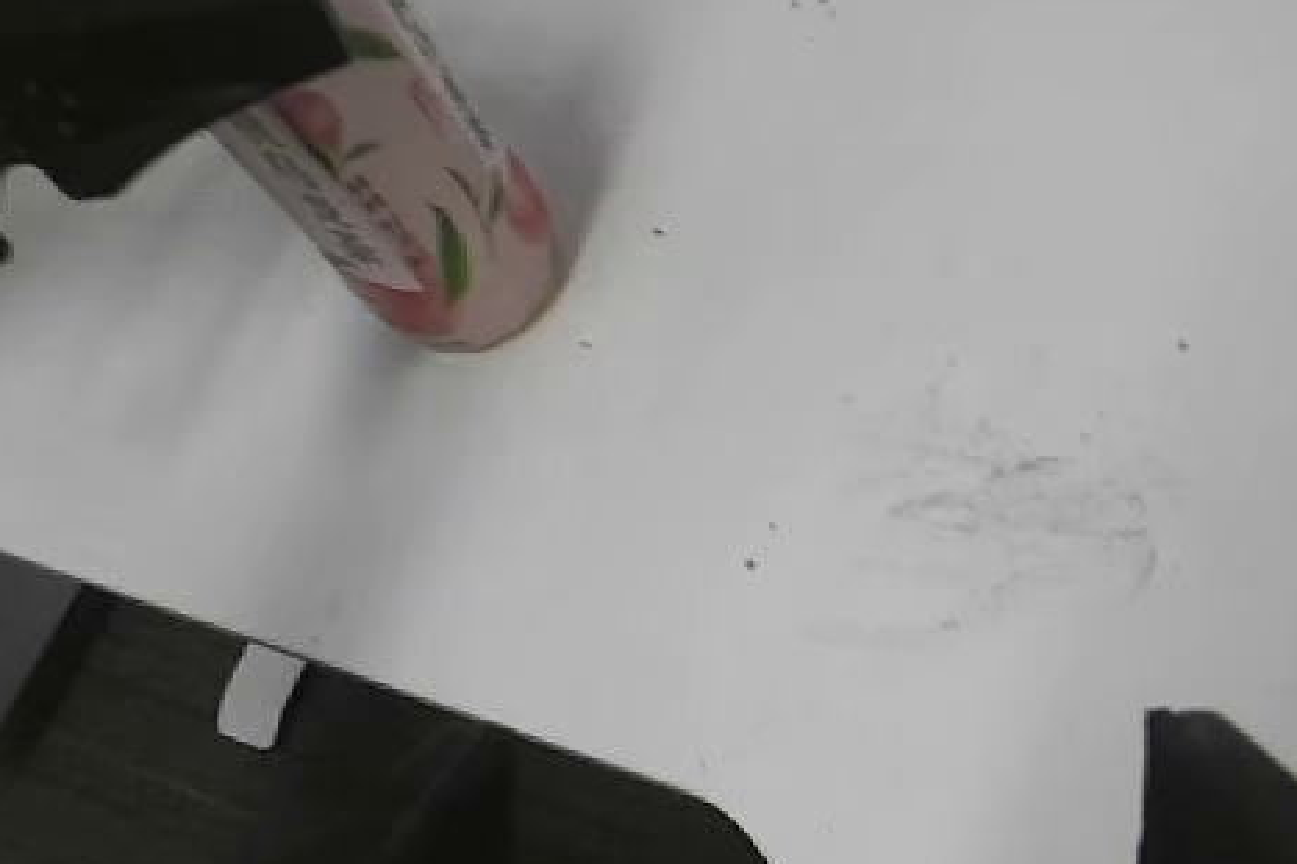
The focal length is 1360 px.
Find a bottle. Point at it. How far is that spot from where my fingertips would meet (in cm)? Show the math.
Where the fingertips would meet: at (829, 821), depth ≈ 12.1 cm
Bottle: at (376, 156), depth ≈ 35.0 cm
Ahead = object depth - fingertip depth = 35.0 - 12.1 = 22.9 cm
Right of the fingertips ≈ -11.8 cm
Down from the fingertips ≈ -12.2 cm
Total distance = √(ahead² + right² + down²) = √(22.9² + (-11.8)² + (-12.2)²) = 28.5 cm
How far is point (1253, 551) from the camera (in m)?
0.37
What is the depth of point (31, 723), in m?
1.38
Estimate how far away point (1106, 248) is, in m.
0.41
